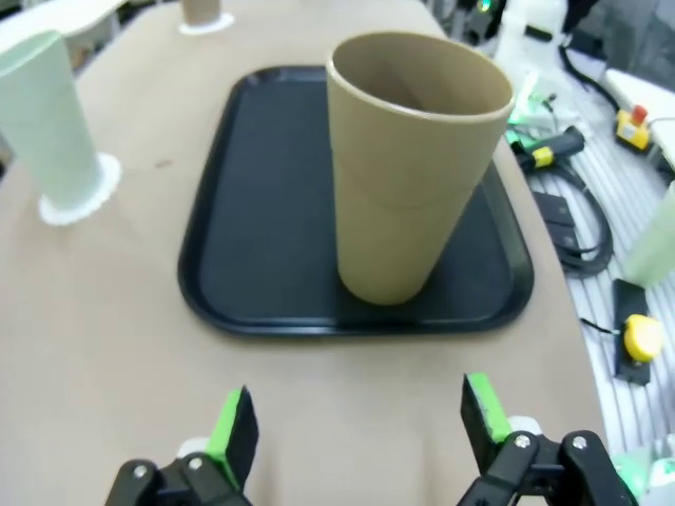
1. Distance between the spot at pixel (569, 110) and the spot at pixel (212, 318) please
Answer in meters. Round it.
0.78 m
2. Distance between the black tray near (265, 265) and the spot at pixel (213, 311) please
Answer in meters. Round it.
0.05 m
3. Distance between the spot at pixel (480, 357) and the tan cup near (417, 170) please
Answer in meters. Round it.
0.16 m
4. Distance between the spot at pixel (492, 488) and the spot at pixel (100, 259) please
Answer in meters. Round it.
0.31 m
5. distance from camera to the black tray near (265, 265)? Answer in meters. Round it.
0.28 m
